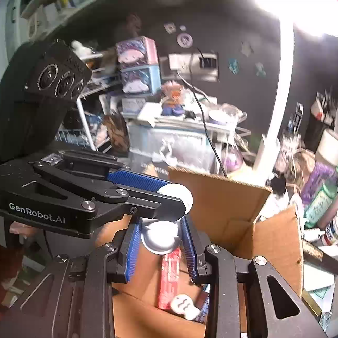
distance to the surface at 216,103 minus distance to the surface at 178,289: 25 cm.
viewer distance to the surface at 189,253: 8 cm.
the surface at 242,78 range from camera: 39 cm.
distance camera to the surface at 242,234: 22 cm.
deeper of the surface at 178,93 and the surface at 206,177: The surface at 178,93.
